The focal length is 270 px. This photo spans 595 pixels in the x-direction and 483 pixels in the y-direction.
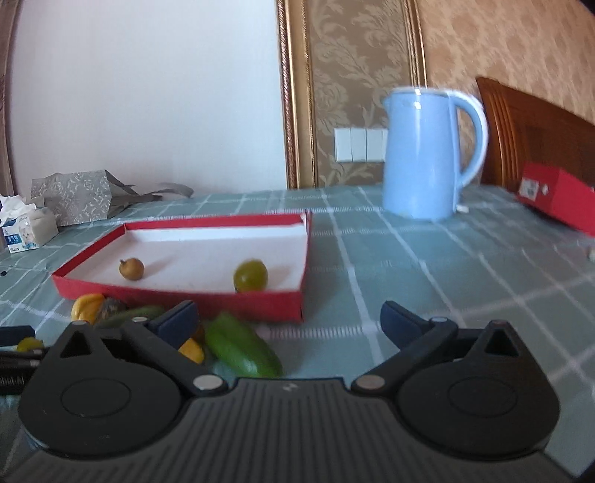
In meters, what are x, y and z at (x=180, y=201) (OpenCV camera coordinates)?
(-0.265, -0.085, 0.646)

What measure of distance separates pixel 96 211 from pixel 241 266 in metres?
0.49

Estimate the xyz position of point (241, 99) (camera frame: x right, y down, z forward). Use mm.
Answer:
(-137, -403, 741)

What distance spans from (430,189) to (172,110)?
748 millimetres

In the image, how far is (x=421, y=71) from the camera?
2.030ft

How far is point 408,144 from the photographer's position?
43.6 centimetres

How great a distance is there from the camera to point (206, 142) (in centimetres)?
78.7

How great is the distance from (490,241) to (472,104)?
0.755ft

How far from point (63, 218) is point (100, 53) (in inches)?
24.47

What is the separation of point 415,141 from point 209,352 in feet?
1.45

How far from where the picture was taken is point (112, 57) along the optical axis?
2.154ft

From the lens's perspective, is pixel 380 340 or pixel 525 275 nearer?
pixel 380 340

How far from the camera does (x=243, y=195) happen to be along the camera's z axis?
656 millimetres

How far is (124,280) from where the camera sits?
305 mm

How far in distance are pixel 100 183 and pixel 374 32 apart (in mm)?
803

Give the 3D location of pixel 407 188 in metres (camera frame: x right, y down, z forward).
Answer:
(0.209, -0.083, 0.452)

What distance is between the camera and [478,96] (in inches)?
26.69

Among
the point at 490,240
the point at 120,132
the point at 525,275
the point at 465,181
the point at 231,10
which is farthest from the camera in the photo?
the point at 120,132

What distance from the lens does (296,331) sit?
22.6 centimetres

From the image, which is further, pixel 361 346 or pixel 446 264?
pixel 446 264

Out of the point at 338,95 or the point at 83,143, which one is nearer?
the point at 338,95

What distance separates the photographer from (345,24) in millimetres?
579

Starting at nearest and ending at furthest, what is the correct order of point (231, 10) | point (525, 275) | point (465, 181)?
point (525, 275)
point (465, 181)
point (231, 10)
